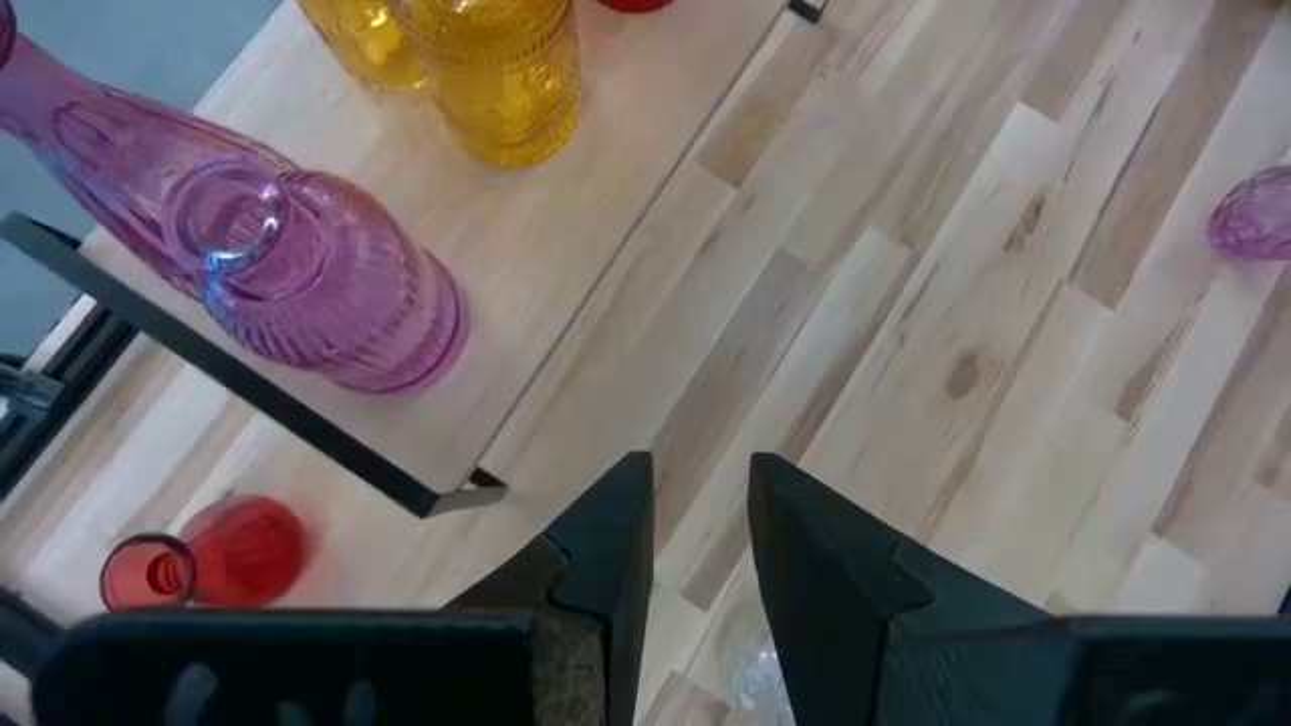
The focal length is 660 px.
Would the red vase seen at x=230, y=565 take up less of the picture if it were relocated to the small vase seen at x=329, y=293's position? -> No.
Relative to the red vase seen at x=230, y=565, does the small vase seen at x=329, y=293 belong to the background or the foreground of the shot? -> The foreground.
